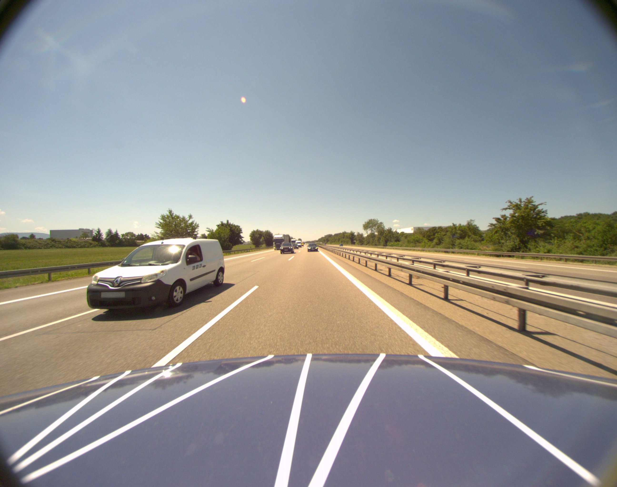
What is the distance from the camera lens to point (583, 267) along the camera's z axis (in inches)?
640

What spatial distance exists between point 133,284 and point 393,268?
26.0ft

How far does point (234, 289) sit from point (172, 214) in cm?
2927

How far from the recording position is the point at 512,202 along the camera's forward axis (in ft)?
88.7

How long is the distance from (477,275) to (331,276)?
5.46 m

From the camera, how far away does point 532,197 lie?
25.5m

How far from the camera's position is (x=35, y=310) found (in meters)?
6.12

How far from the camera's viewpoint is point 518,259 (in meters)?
23.0

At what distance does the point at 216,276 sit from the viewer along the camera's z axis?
7.89 m

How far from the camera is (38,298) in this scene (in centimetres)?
771

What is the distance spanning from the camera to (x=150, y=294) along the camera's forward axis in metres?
4.91

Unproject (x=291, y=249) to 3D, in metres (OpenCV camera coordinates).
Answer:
(-2.69, 0.56, 32.34)

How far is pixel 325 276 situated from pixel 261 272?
4.12 m

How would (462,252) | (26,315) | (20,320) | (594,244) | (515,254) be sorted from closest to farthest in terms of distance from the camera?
(20,320)
(26,315)
(594,244)
(515,254)
(462,252)

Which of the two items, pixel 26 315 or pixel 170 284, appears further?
pixel 26 315

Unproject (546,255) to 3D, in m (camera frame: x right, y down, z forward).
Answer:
(22.33, 0.85, 20.45)

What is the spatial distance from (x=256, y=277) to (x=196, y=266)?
14.0 ft

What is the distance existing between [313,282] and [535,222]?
31261 millimetres

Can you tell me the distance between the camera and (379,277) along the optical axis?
9.91 metres

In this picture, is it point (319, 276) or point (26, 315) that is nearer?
point (26, 315)

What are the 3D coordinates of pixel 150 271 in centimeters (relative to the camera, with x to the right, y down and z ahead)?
(-409, 65, 557)

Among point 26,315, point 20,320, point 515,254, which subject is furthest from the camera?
point 515,254

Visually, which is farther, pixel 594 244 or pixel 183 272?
pixel 594 244
